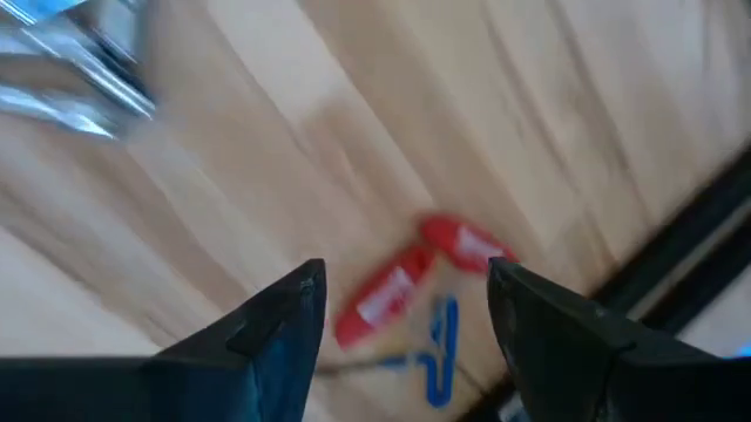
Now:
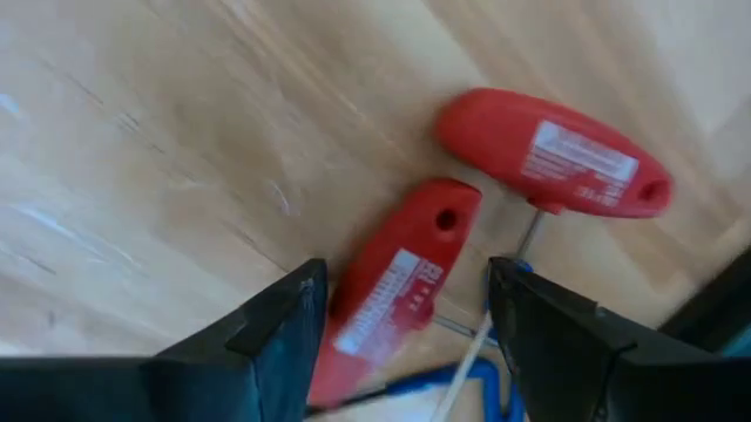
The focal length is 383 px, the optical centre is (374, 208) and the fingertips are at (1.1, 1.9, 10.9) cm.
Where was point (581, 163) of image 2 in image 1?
[478, 250]
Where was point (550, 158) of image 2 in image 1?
[466, 247]
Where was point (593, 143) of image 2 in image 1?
[483, 241]
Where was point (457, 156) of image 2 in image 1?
[427, 242]
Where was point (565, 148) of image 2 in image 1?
[471, 242]
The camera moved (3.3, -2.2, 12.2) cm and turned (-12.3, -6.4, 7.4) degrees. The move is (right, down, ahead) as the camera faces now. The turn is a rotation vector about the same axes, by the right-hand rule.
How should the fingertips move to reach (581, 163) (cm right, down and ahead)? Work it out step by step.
In image 1: (478, 250)
Lens distortion: small
Corrected for the turn = (478, 250) rotated by (12.3, 6.4, -7.4) degrees = (525, 150)
Shift in x = 525 − 581 = -56 px
Pixels from centre = 525 − 374 = 151 px
Depth = (focal length × move right − pixels from centre × move ahead) / shift = (383 × 3.3 − 151 × 12.2) / (-56) = (1263.9 − 1842.2) / (-56) = -578.3 / (-56) = 10.3 cm
Right of the camera = (x − centre x) × depth / focal length = (581 − 374) × 10.3 / 383 = 5.6 cm
Down from the camera = (y − centre y) × depth / focal length = (163 − 208) × 10.3 / 383 = -1.2 cm
Offset = (right, down, depth) − fingertips = (5.6, -1.2, 10.3) − (1.1, 1.9, 10.9) = (4.5, -3.1, -0.6) cm
Between the fingers? no
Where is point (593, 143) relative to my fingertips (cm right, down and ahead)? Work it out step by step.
In image 1: (483, 241)
Lens distortion: small
Corrected for the turn = (483, 241) rotated by (12.3, 6.4, -7.4) degrees = (530, 140)
Shift in x = 530 − 593 = -63 px
Pixels from centre = 530 − 374 = 156 px
Depth = (focal length × move right − pixels from centre × move ahead) / shift = (383 × 3.3 − 156 × 12.2) / (-63) = (1263.9 − 1903.2) / (-63) = -639.3 / (-63) = 10.1 cm
Right of the camera = (x − centre x) × depth / focal length = (593 − 374) × 10.1 / 383 = 5.8 cm
Down from the camera = (y − centre y) × depth / focal length = (143 − 208) × 10.1 / 383 = -1.7 cm
Offset = (right, down, depth) − fingertips = (5.8, -1.7, 10.1) − (1.1, 1.9, 10.9) = (4.7, -3.6, -0.8) cm
Between the fingers? no
